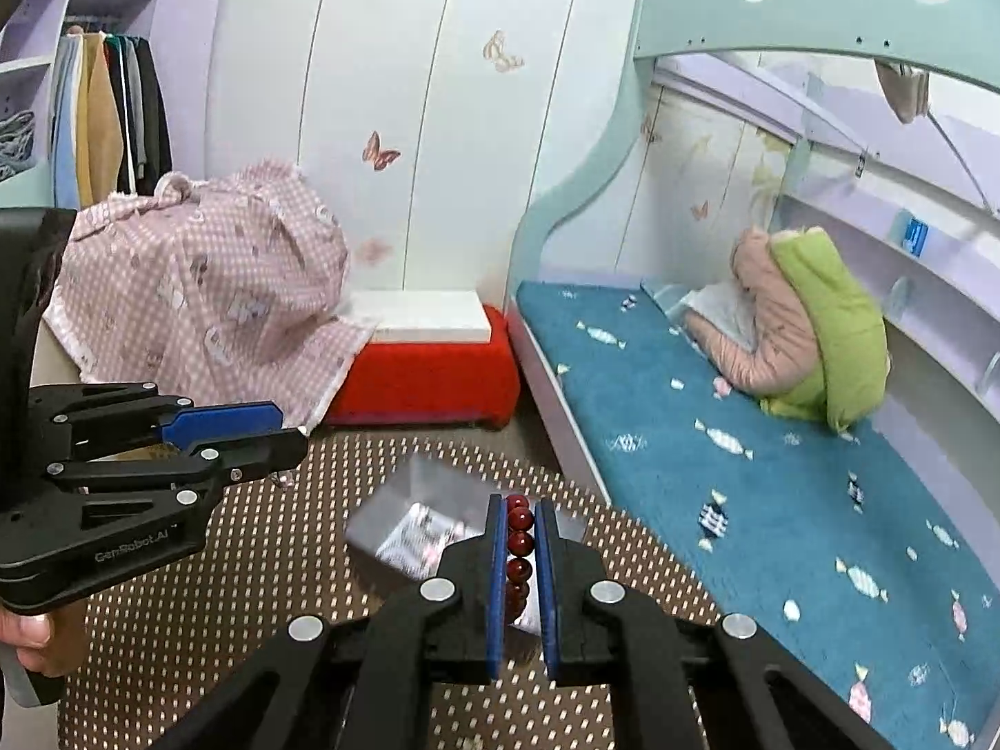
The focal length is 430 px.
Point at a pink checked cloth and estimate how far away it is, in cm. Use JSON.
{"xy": [206, 291], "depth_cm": 64.5}
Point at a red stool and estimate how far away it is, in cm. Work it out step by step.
Position in the image: (394, 381)
Endpoints: (353, 364), (517, 367)
Apparent size = sqrt((517 - 353)^2 + (367 - 364)^2) = 164 px
Physical size ≈ 51.3 cm
Depth = focal length * physical size / apparent size = 430 * 51.3 / 164 = 134.5 cm
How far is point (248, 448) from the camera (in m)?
0.139
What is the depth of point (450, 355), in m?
1.278
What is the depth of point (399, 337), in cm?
124.9
